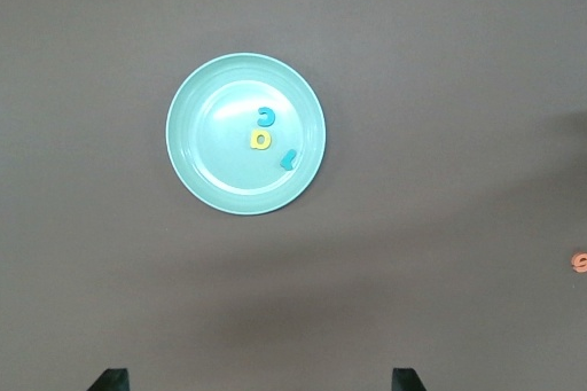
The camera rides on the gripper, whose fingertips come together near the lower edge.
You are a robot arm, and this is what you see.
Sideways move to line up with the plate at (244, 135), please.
left 4.8 centimeters
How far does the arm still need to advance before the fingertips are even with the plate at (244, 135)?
41.4 centimeters
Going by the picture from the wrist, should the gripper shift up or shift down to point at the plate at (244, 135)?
up
